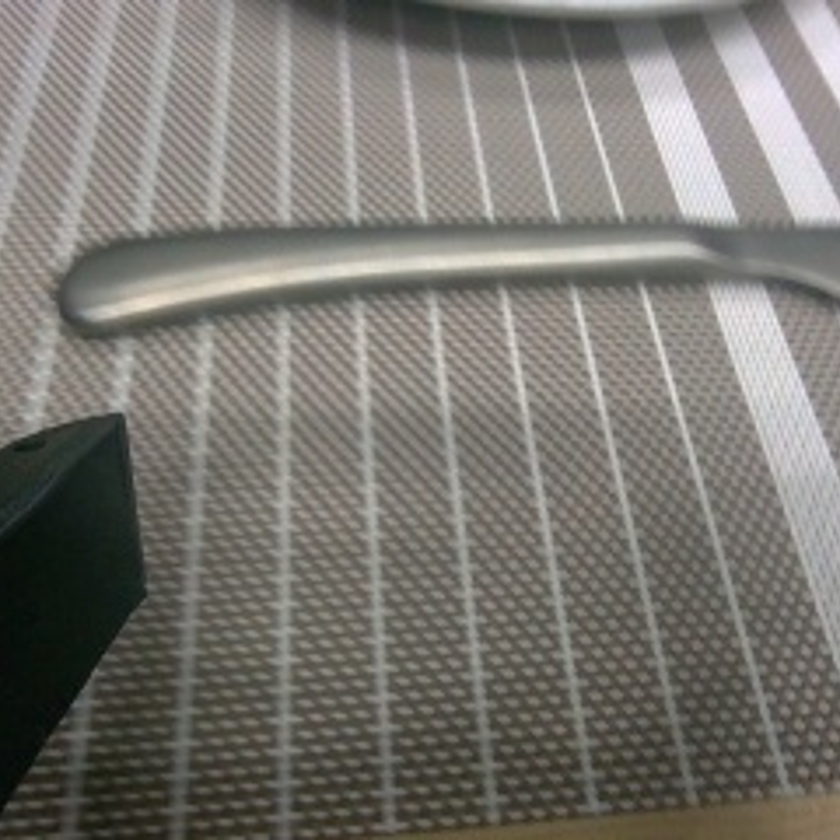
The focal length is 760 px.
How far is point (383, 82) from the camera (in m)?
0.16
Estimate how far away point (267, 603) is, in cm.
10.6
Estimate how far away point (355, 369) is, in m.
0.13
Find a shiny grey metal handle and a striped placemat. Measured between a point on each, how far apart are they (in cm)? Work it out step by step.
Shiny grey metal handle: at (148, 281), depth ≈ 13.1 cm
Striped placemat: at (519, 498), depth ≈ 11.6 cm
Gap across the image ≈ 7.2 cm
Depth gap = 13.1 - 11.6 = 1.5 cm
Straight-line distance = √(gap across the image² + depth gap²) = √(7.2² + 1.5²) = 7.4 cm
